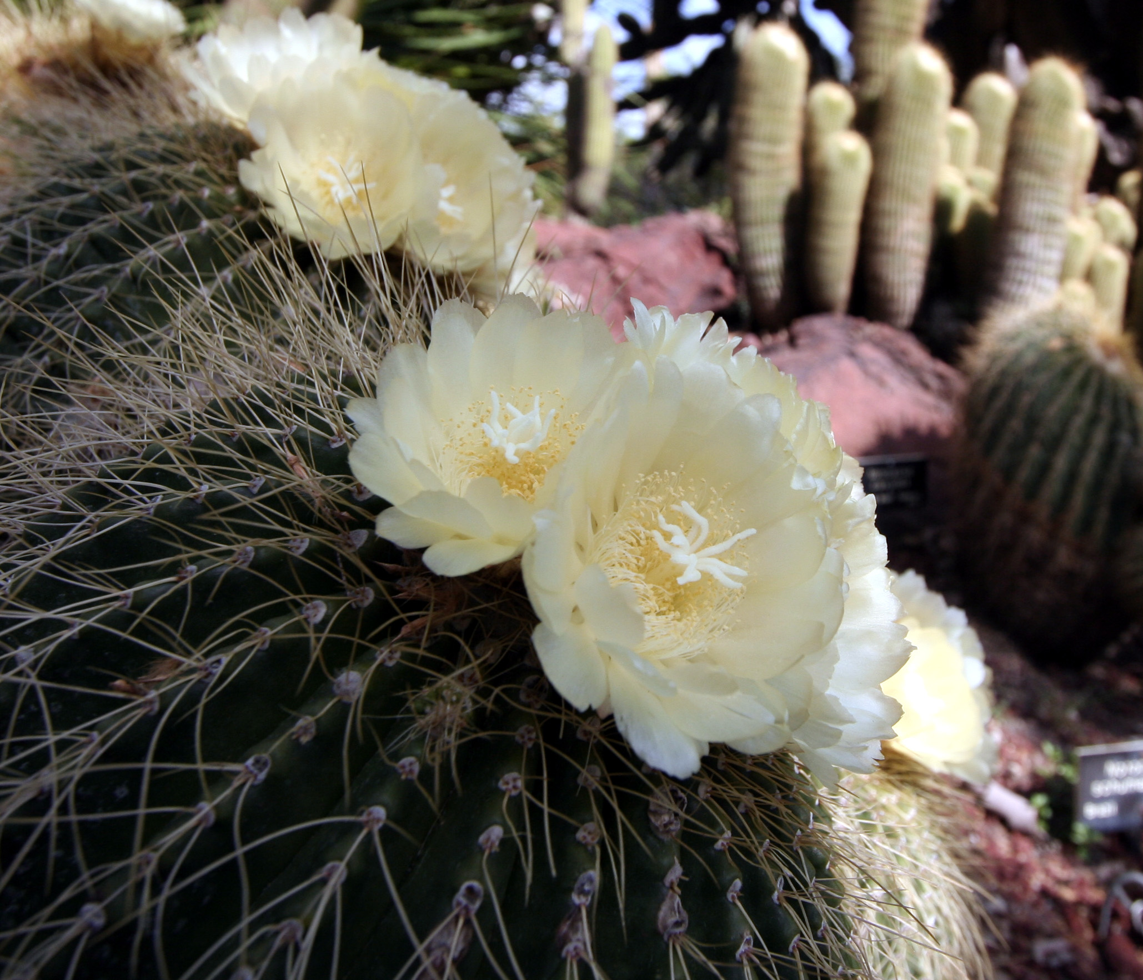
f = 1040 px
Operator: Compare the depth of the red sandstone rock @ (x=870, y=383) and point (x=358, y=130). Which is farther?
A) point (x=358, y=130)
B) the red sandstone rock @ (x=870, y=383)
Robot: B
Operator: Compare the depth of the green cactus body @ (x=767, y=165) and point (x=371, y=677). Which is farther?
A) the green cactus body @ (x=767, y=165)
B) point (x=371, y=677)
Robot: A
